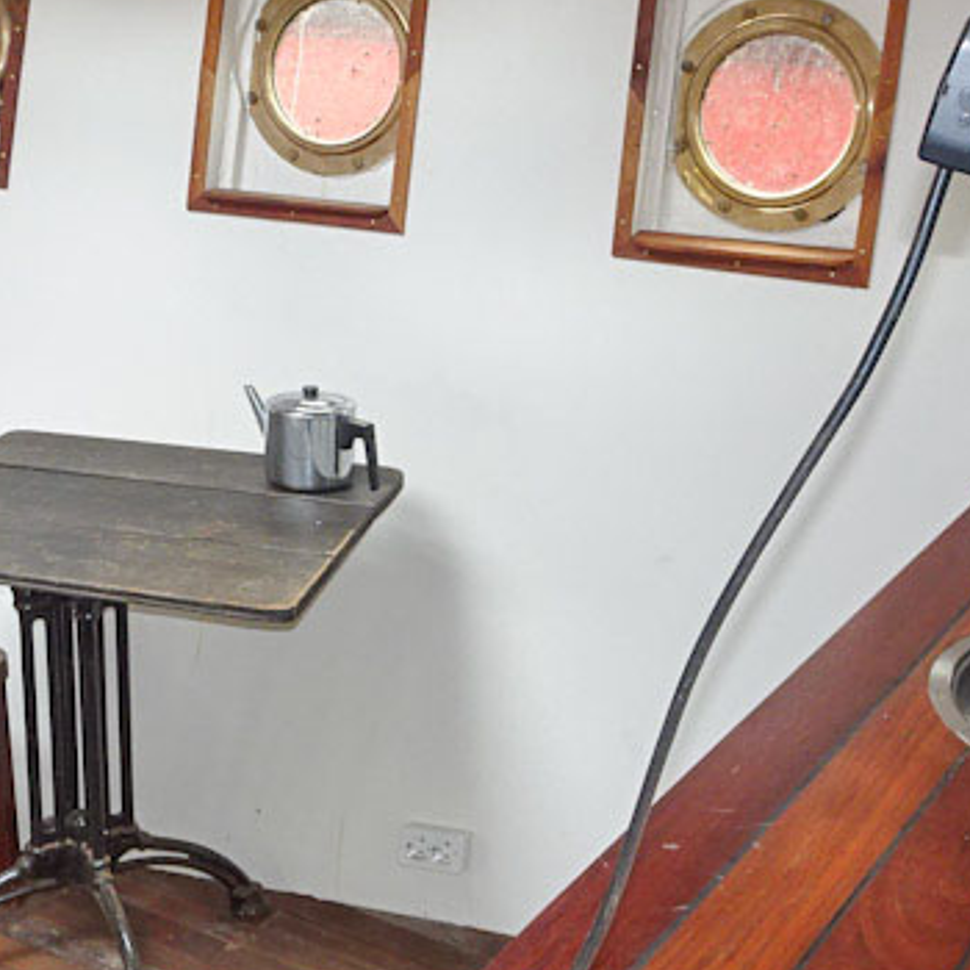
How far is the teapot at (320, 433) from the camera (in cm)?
264.6
